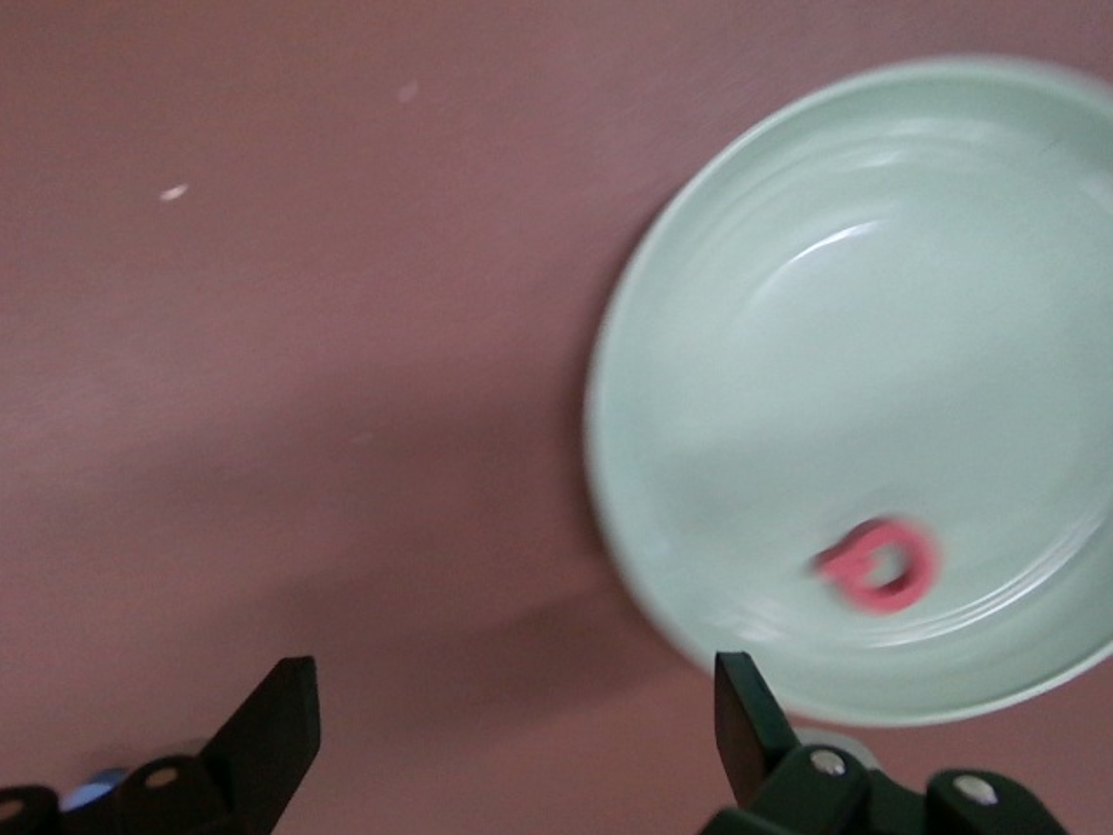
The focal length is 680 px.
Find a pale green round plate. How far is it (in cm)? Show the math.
Location: (859, 326)
Opposite edges: (849, 80), (849, 721)
Size in pixels = 721 − 80 = 641 px
Real size ≈ 19.3 cm
Distance = focal length × real size ÷ size in pixels = 680 × 19.3 ÷ 641 = 20.5 cm
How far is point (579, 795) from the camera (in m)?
0.249
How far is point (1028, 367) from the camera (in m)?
0.216
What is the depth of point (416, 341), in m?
0.220
